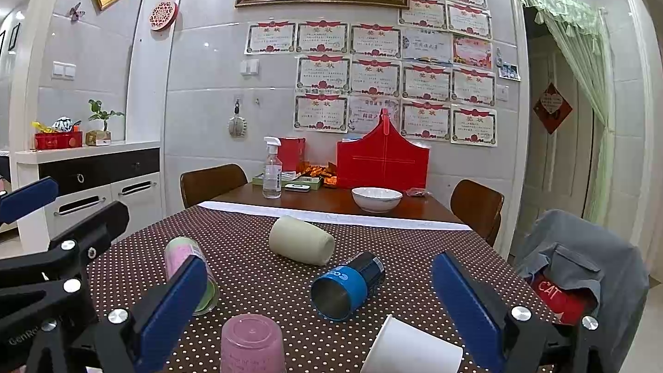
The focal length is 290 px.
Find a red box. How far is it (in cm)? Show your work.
Pixel: (383, 159)
Endpoints: (336, 147), (429, 152)
Apparent size = √((429 − 336)² + (152 − 147)²) = 93 px
True size ≈ 41.8 cm
Depth = focal length × true size / apparent size = 290 × 41.8 / 93 = 130.3 cm
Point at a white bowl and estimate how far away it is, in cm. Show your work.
Pixel: (370, 199)
Endpoints: (354, 199), (400, 199)
Apparent size = 400 − 354 = 46 px
True size ≈ 14.9 cm
Depth = focal length × true size / apparent size = 290 × 14.9 / 46 = 93.9 cm
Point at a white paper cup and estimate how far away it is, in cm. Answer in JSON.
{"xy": [403, 355], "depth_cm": 21.6}
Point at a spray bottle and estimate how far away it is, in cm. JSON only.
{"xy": [272, 166], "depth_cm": 101.2}
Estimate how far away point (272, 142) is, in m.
1.00
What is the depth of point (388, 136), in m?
1.20
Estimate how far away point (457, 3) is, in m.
1.25
